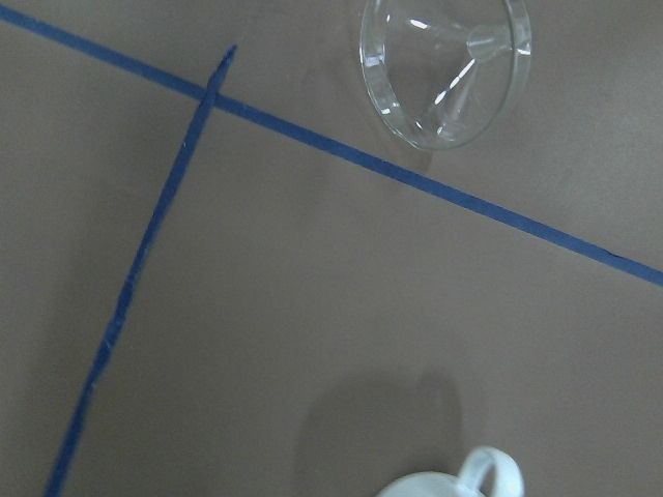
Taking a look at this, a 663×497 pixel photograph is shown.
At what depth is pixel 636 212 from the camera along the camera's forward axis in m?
0.336

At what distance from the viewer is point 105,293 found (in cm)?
32.8

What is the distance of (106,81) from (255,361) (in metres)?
0.223

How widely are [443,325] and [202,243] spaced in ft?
0.575

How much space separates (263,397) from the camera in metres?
0.325

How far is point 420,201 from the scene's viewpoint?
334mm

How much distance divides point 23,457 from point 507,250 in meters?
0.357

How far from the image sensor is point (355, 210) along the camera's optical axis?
1.094 ft

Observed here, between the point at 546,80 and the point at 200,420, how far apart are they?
33.7cm

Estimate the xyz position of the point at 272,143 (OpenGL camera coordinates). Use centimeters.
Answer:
(-4.1, 7.5, -33.6)

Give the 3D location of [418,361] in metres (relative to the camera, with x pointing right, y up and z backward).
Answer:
(0.059, -0.076, -0.328)

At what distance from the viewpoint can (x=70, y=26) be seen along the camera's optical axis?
1.114ft

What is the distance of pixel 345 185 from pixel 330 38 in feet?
0.346

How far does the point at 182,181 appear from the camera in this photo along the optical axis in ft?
1.094

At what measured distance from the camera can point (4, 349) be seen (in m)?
0.325

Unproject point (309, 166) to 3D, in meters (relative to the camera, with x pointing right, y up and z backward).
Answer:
(-0.016, 0.059, -0.335)

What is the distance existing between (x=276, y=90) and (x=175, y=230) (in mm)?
120

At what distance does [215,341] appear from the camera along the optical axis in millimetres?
327
